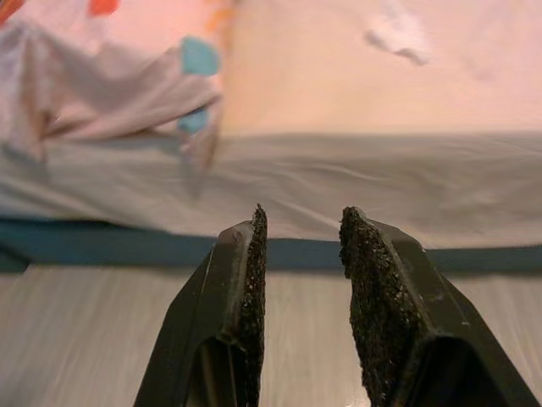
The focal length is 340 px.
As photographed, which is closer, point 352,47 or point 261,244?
point 261,244

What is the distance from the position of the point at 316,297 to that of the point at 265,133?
44.5 centimetres

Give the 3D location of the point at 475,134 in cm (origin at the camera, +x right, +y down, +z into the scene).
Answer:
(26.3, -8.5, 44.6)

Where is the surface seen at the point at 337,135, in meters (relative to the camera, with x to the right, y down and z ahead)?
(0.085, -0.084, 0.448)

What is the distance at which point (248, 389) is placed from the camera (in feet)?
0.217

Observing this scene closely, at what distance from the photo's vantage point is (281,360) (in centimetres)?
68.9

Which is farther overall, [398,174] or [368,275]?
[398,174]

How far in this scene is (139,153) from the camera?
475 millimetres

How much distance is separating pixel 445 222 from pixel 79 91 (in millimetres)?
568

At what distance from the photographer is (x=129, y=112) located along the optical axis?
42.6 centimetres

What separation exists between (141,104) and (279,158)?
0.607ft

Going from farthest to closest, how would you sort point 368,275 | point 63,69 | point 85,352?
point 85,352, point 63,69, point 368,275

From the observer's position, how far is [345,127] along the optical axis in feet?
1.484

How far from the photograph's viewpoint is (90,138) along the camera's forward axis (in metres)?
0.466

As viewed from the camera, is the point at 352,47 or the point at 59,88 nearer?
the point at 59,88

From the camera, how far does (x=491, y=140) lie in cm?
44.8

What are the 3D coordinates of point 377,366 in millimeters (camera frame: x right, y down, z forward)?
(23, 36, 74)

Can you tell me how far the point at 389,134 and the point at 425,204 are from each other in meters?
0.151

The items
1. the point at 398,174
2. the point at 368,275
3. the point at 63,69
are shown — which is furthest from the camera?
the point at 398,174

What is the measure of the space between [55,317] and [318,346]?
24.21 inches

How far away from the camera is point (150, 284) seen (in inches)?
32.77

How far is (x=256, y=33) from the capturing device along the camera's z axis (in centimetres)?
59.7

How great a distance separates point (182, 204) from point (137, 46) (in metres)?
0.244
